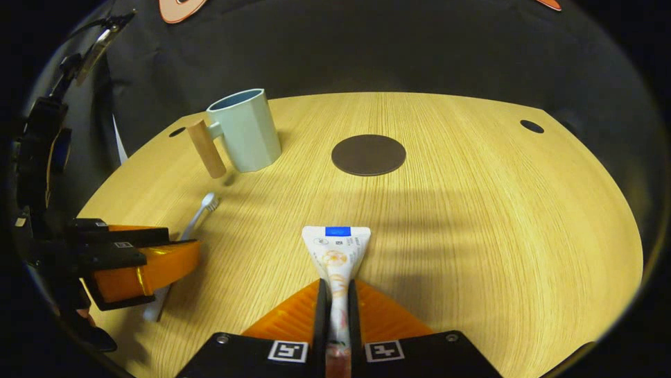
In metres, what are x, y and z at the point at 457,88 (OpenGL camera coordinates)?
(0.253, 0.236, -0.364)

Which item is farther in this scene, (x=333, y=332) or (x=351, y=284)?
(x=351, y=284)

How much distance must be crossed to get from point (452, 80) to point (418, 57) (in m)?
0.090

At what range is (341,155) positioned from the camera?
258 mm

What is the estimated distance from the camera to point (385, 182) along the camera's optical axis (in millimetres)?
215

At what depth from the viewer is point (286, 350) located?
0.197ft

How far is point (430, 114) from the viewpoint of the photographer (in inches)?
12.60

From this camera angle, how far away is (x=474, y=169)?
0.686 ft

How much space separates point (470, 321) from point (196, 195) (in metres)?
0.320

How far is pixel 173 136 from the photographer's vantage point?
46.8 centimetres

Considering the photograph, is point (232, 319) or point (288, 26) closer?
point (232, 319)

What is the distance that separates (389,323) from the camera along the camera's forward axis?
0.283 feet

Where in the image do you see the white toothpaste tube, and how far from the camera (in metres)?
(337, 255), 0.142 metres

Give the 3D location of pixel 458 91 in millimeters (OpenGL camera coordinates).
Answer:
(256, 230, -370)

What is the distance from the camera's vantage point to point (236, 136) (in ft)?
0.728

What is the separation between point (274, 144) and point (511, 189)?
28.0cm

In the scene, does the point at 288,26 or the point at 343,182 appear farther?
the point at 288,26

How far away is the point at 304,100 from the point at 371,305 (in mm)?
447
